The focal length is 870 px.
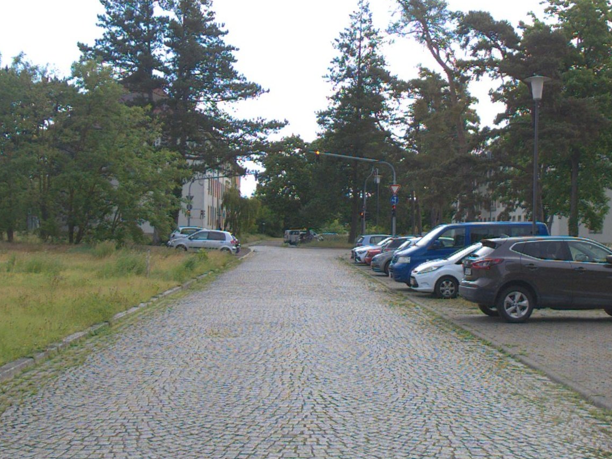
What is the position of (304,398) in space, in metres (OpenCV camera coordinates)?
(-0.01, 1.49, 8.00)

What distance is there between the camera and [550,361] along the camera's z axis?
1112cm

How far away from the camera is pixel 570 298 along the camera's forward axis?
1631cm

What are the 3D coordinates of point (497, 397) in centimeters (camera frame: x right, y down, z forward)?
(185, 155, 837)

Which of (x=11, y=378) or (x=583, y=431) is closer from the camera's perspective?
(x=583, y=431)

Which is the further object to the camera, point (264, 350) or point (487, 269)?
point (487, 269)

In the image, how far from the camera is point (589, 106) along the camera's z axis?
190 feet

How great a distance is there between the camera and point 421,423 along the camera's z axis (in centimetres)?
709

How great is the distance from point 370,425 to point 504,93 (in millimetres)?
42596

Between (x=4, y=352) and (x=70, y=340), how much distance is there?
2.11 m

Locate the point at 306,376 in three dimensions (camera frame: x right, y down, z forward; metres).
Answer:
(0.00, 1.51, 9.37)

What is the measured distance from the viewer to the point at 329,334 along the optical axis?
13.4 meters

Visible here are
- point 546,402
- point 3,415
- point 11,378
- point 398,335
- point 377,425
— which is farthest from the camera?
point 398,335

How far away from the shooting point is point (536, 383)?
9610 mm

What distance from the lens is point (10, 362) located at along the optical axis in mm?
9787

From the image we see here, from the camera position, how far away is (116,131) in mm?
45326

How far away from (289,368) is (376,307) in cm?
919

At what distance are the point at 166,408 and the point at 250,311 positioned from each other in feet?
30.2

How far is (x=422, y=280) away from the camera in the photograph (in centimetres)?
2288

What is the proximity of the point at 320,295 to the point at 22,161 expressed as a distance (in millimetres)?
32846

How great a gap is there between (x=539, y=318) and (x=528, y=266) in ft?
4.06

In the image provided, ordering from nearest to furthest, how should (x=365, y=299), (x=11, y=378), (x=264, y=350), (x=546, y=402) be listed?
(x=546, y=402) < (x=11, y=378) < (x=264, y=350) < (x=365, y=299)

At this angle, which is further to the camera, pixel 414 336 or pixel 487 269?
pixel 487 269
